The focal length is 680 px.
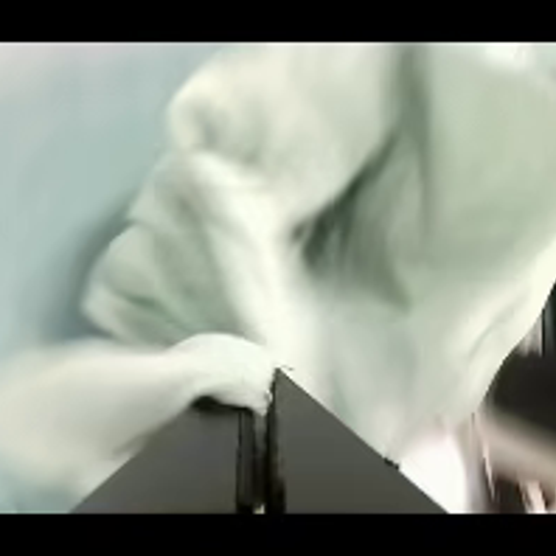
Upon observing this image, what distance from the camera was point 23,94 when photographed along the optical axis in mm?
311

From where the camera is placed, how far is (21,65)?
30.9 cm

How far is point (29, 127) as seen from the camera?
31.4cm

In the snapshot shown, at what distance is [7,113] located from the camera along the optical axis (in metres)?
0.306

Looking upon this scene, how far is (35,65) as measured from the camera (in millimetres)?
314
